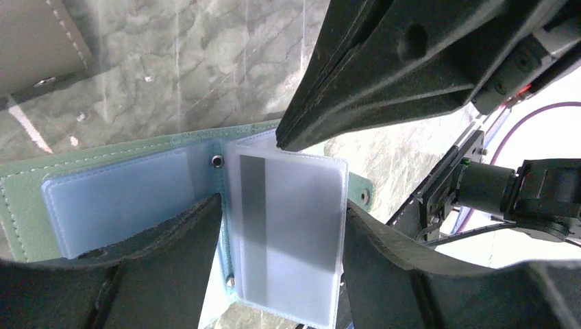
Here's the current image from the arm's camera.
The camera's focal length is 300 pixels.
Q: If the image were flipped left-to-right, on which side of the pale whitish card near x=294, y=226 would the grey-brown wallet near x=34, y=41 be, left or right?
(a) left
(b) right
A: (b)
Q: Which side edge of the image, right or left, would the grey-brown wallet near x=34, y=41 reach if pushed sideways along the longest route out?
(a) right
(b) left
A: (a)
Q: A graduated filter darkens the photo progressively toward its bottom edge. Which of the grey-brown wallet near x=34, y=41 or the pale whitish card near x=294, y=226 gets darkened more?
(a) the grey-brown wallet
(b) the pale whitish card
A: (b)
